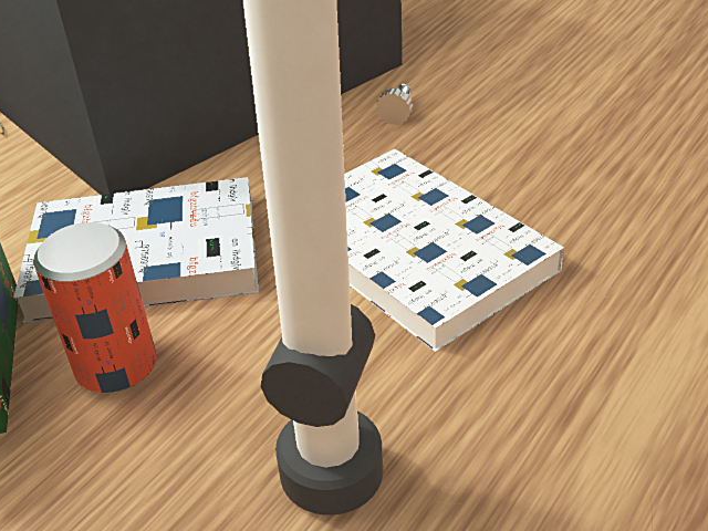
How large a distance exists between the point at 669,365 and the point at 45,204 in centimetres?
56.8

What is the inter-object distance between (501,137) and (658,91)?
0.196 metres

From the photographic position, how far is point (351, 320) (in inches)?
20.97

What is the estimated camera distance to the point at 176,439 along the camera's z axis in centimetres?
63.9

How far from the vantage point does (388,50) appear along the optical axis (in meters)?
1.041

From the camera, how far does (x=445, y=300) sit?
702mm

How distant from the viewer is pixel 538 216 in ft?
2.700

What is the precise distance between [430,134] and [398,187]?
0.463 ft

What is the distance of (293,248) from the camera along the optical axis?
45.7 cm

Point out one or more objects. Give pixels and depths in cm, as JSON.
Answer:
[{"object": "book", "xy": [437, 250], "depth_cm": 75.0}]

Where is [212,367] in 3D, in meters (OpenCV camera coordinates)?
(-0.111, 0.081, 0.693)

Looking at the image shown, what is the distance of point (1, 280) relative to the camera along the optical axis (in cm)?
72.1

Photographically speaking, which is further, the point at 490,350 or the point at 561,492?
the point at 490,350

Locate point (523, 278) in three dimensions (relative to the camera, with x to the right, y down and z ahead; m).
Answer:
(0.139, 0.010, 0.731)

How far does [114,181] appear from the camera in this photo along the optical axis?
86.2 centimetres

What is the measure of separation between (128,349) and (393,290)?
213mm
